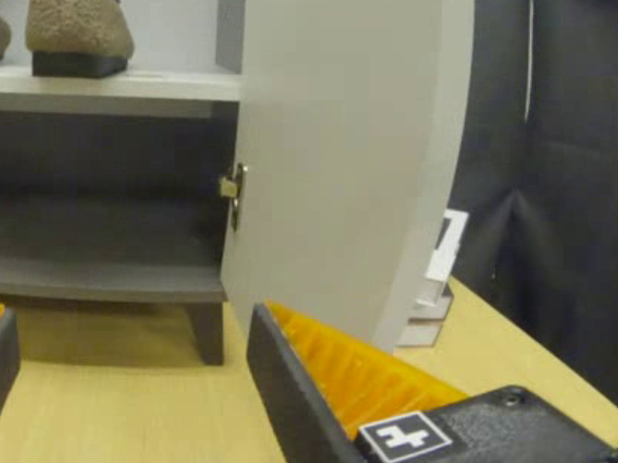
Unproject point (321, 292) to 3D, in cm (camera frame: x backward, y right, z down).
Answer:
(-24.1, 0.7, 3.4)

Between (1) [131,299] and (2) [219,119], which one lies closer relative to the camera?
(1) [131,299]

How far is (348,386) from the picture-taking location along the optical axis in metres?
0.117

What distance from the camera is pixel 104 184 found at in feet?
2.032

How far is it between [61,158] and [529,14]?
1072mm

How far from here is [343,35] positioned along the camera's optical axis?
0.205 metres

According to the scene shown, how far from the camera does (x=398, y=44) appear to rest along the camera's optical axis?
166 millimetres

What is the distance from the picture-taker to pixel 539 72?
1.018 metres

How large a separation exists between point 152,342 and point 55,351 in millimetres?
105

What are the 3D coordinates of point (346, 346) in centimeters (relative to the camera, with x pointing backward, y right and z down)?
(-13.3, 1.3, 3.6)

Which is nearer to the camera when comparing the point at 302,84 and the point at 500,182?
the point at 302,84

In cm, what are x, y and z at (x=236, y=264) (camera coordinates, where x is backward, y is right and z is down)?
(-38.4, -5.6, 3.0)

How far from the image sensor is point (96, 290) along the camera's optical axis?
386 mm

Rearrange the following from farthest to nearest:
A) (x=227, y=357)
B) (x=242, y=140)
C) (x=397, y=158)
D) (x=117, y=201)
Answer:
(x=117, y=201)
(x=227, y=357)
(x=242, y=140)
(x=397, y=158)

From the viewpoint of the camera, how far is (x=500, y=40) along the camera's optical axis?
997 mm

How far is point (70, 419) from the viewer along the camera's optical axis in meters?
0.368

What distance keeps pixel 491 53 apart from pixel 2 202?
1037 mm

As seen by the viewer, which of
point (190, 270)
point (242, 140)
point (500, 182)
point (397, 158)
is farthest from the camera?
point (500, 182)

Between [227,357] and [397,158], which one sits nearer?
[397,158]

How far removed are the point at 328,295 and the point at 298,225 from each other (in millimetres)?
55

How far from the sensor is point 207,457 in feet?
1.201

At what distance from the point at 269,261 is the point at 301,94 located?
12.1cm

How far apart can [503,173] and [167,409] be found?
101.8 cm
